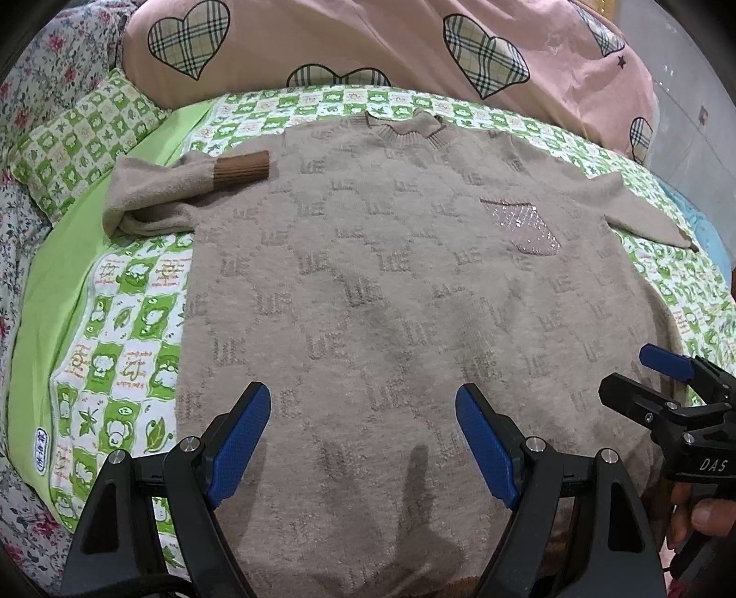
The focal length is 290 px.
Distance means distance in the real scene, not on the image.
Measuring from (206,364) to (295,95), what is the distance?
1.613 ft

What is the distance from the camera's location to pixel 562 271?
23.5 cm

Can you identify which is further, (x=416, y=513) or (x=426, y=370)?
(x=426, y=370)

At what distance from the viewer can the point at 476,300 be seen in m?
0.201

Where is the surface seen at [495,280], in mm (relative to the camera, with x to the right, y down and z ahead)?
(105, -16, 218)

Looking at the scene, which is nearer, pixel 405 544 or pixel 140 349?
pixel 405 544

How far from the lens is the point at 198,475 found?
0.058 meters

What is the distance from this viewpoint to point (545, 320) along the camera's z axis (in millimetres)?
202

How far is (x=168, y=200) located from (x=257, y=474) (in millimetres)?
276

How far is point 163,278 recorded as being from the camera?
0.209 meters

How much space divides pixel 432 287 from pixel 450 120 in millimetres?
380

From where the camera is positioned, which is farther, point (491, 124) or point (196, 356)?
point (491, 124)

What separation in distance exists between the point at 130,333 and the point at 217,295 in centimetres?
8.9

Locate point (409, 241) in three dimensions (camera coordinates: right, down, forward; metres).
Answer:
(0.036, -0.050, 0.242)

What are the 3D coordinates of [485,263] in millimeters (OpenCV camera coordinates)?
(101, -31, 231)

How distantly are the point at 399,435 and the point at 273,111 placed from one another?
499mm

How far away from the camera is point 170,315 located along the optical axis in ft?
0.618

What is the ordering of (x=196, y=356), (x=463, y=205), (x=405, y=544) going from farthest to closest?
(x=463, y=205) > (x=196, y=356) > (x=405, y=544)

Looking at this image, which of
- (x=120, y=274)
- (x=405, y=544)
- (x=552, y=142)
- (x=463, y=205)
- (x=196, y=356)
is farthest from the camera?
(x=552, y=142)

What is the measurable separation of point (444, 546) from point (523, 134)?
1.988 feet

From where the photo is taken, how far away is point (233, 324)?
18.2 centimetres

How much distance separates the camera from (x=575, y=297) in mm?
215

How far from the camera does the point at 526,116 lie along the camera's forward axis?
45.7 cm
